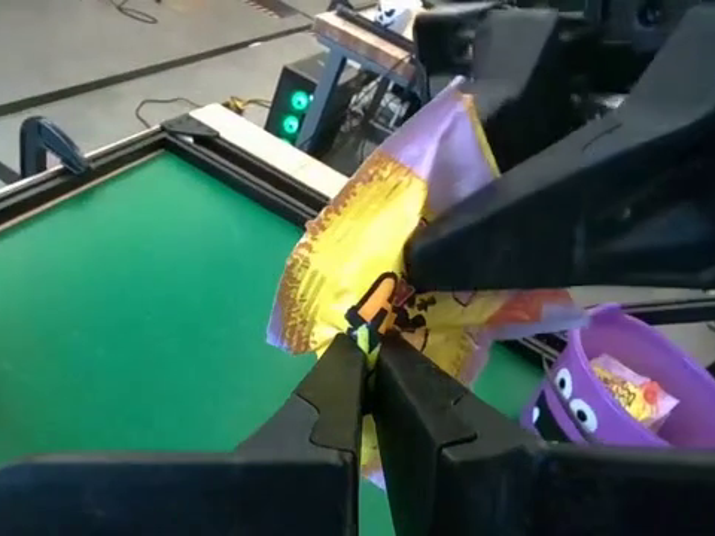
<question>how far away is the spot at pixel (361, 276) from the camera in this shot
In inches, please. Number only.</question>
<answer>4.0</answer>
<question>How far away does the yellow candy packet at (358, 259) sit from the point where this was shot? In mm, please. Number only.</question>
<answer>102</answer>
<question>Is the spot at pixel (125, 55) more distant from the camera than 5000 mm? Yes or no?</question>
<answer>No.</answer>
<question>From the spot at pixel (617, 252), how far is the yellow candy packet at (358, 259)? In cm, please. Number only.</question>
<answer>5.7</answer>
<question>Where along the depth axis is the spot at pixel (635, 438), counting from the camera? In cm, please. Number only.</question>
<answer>38.5</answer>
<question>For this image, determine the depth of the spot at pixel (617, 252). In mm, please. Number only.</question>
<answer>109</answer>
